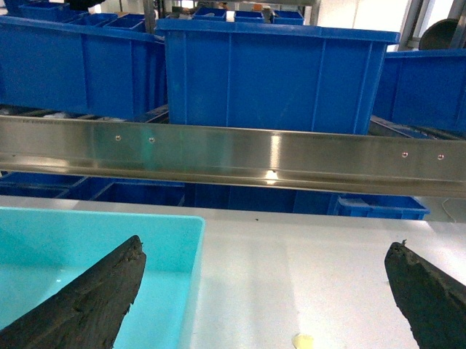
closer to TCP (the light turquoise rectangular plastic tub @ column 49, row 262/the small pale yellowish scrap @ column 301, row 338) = The small pale yellowish scrap.
